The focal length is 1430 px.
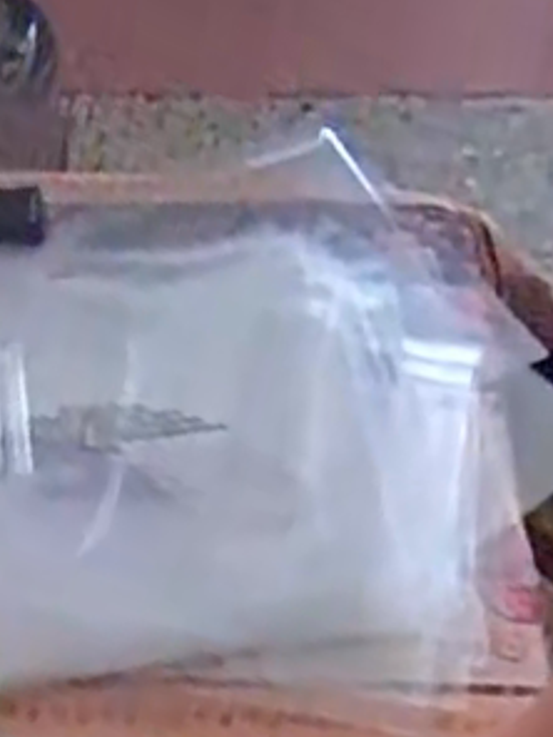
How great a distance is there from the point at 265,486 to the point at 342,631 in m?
0.076

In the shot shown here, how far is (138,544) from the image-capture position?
591mm

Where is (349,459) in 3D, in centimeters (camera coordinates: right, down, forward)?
(3.2, 4.0, 62.3)

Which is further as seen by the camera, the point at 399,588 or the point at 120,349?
the point at 120,349

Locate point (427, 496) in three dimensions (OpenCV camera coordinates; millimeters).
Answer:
(64, 55, 617)

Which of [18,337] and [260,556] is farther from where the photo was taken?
[18,337]

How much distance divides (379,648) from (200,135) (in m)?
1.201

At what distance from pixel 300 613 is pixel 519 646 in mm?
89

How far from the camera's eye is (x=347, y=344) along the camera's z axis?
2.159 feet

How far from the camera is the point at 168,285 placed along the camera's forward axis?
0.688m

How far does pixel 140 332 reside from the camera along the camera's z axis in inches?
26.03

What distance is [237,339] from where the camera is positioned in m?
0.659

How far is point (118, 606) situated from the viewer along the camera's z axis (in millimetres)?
573

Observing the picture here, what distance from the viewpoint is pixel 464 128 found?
1686 mm

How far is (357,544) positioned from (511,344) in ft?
0.447

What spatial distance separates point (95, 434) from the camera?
63.2cm

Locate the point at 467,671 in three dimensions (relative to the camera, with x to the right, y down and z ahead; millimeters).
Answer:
(75, 120, 569)

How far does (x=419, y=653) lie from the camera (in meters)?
0.570

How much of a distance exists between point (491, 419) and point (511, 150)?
1112 millimetres

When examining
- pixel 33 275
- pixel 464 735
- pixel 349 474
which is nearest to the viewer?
pixel 464 735

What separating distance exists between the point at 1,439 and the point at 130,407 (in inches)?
2.34

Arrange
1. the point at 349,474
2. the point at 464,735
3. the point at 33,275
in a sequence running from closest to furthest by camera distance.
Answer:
the point at 464,735 → the point at 349,474 → the point at 33,275
